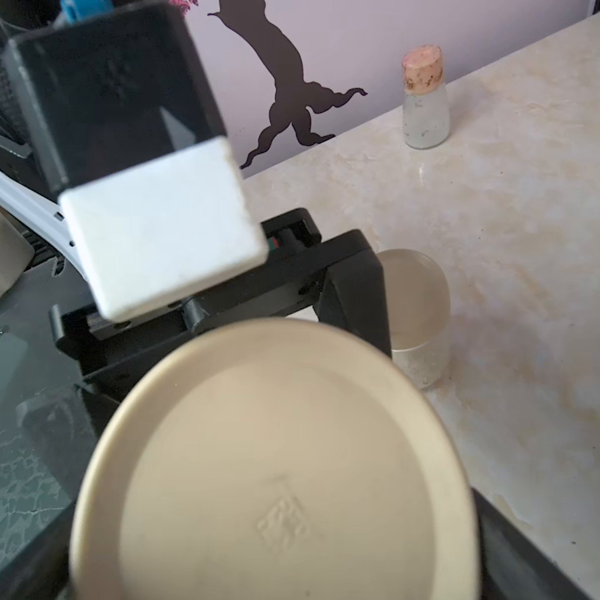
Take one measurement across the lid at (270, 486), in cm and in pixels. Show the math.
Real size: about 8.0 cm
Edges: (82, 486), (469, 486)
Size in pixels = 469 - 82 = 387 px
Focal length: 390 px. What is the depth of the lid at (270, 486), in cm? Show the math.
Depth = focal length * real size / size in pixels = 390 * 8.0 / 387 = 8.1 cm
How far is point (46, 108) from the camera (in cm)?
6.2
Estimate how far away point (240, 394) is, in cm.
9.0
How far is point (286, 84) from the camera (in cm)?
65.1
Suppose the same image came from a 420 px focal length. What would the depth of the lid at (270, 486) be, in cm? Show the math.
Depth = focal length * real size / size in pixels = 420 * 8.0 / 387 = 8.7 cm
